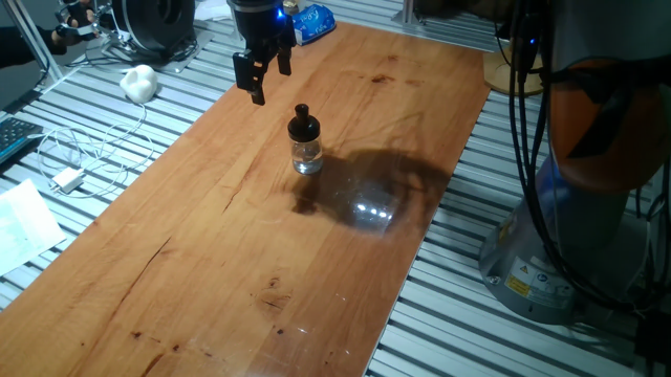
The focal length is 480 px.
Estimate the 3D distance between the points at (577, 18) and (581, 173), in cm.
15.7
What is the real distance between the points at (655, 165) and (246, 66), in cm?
54.2
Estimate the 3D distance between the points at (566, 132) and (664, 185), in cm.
12.0
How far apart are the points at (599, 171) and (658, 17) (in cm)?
15.1
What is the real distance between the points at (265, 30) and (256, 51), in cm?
3.8
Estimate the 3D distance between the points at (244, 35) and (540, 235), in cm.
52.1
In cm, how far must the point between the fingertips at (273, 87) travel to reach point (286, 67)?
4.5
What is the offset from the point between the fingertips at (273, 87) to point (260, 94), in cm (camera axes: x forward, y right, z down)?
-4.8, -1.4, 2.2
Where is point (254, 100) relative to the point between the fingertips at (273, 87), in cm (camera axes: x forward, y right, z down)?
-4.0, -2.6, 2.9
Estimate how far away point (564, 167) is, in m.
0.52
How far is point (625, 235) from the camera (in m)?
0.65
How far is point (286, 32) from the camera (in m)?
0.82
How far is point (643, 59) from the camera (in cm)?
44.8
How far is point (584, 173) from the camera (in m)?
0.51
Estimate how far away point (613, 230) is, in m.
0.64
